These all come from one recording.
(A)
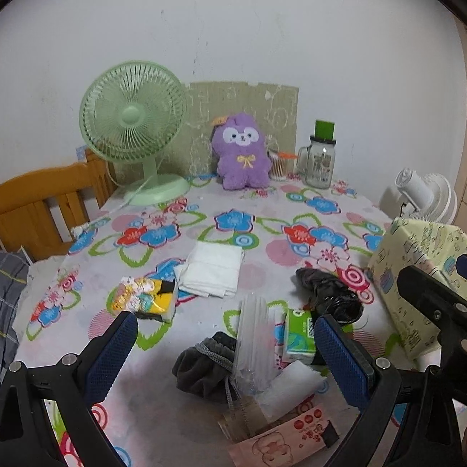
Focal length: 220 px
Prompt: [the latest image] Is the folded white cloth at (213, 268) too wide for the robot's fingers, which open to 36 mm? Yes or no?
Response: Yes.

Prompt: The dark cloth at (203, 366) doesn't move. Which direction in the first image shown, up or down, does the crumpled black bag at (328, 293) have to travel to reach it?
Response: down

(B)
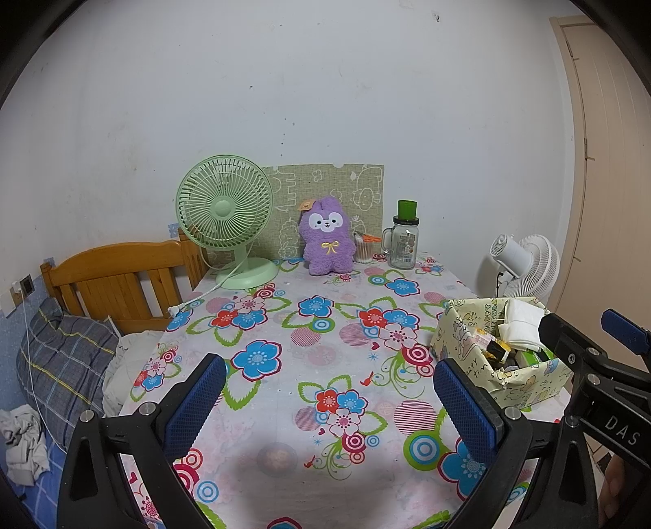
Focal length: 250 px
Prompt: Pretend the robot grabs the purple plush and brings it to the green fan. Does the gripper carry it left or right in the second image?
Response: left

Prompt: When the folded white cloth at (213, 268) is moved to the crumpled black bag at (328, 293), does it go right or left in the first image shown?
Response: right

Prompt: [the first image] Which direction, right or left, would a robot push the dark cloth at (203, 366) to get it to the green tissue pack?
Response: right

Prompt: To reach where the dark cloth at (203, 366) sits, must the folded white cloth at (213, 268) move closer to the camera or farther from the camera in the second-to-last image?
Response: closer

